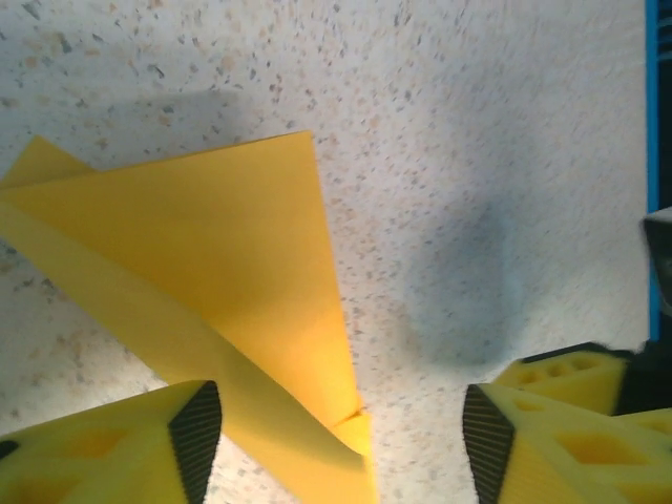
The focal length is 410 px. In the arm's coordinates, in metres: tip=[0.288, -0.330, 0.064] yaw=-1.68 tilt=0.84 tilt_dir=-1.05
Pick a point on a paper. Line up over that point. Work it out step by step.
Paper: at (196, 254)
Where the gripper would land: (233, 354)
Offset right in the image ≈ -0.013 m
Offset up in the image ≈ 0.032 m
Image right, in the arm's axes = (cos(yaw), sin(yaw)) = (cos(-1.68), sin(-1.68)) = (-0.109, -0.994)
Image up, in the arm's axes = (-sin(yaw), cos(yaw)) = (0.994, -0.109)
Move = offset right · image right + offset up · image up = -0.013 · (-0.109, -0.994) + 0.032 · (0.994, -0.109) = (0.033, 0.009) m
New position = tip + move = (0.288, -0.330) + (0.033, 0.009) = (0.321, -0.321) m
Length of the move = √(0.033² + 0.009²) = 0.034 m
Lined up before moving (within 0.02 m)? 0.034 ≥ 0.02, so no
